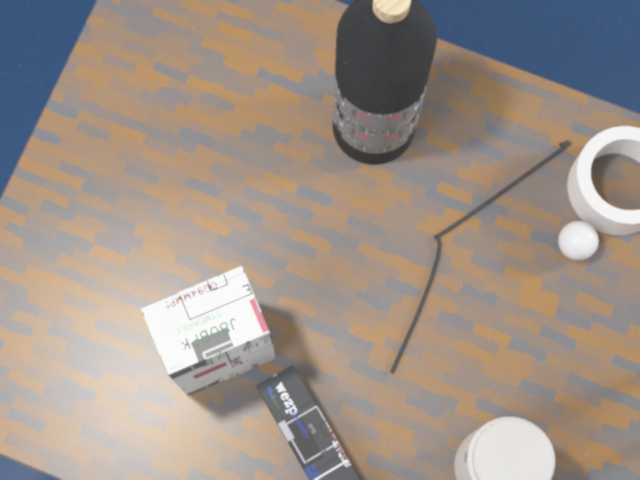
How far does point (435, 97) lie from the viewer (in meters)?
1.266

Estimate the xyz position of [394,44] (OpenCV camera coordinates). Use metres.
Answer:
(0.062, -0.163, 0.990)

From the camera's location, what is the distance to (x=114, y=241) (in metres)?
1.227

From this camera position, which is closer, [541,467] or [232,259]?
[541,467]

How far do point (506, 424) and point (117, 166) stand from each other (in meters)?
0.488

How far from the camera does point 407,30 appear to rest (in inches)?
38.79

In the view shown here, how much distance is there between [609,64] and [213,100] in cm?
97.7

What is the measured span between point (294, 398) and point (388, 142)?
0.883 feet

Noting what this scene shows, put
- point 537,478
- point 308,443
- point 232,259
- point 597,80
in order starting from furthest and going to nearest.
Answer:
point 597,80, point 232,259, point 308,443, point 537,478

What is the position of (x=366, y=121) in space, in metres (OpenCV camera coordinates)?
(0.044, -0.112, 1.121)

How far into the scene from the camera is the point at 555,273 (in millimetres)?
1221

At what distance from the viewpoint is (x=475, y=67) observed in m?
1.274

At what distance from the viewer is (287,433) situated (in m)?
1.140

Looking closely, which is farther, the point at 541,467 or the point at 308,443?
the point at 308,443

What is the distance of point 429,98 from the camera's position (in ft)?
4.152

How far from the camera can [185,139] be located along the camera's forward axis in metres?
1.254

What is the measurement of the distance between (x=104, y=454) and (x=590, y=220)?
1.792 ft
